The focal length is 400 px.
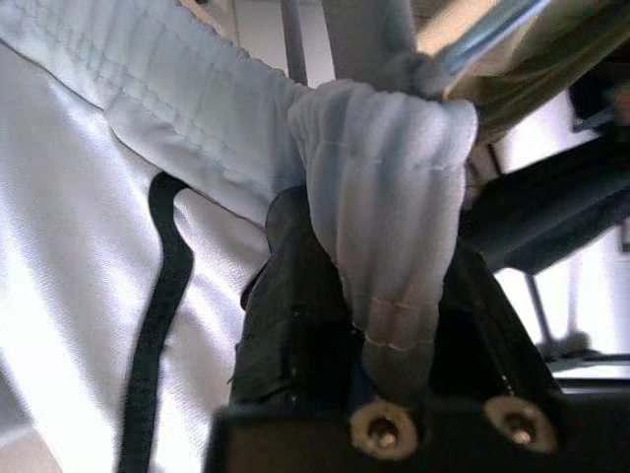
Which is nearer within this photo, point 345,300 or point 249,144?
point 345,300

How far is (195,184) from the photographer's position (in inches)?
3.93

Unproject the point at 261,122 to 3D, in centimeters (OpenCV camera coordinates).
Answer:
(-1.2, -2.4, 8.6)

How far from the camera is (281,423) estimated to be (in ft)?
0.198

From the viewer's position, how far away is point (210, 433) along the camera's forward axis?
6.3 centimetres

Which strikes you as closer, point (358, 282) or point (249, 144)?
point (358, 282)

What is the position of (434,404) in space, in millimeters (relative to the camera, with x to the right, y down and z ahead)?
(18, 27, 62)

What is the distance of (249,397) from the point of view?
0.073 metres

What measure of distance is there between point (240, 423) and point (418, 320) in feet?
0.104

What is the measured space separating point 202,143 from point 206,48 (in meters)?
0.022

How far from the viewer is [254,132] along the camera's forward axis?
0.289ft

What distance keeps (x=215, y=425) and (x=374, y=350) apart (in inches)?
1.11

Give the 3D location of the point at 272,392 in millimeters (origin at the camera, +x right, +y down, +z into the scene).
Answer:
(-8, 29, 71)

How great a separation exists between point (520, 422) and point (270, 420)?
0.038 meters

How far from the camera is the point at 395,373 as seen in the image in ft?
0.194

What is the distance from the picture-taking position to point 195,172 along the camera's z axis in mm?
99

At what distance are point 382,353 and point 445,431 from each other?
15 millimetres

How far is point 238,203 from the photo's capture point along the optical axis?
0.312ft

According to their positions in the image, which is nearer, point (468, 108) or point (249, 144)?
point (468, 108)

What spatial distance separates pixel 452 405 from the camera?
62 millimetres
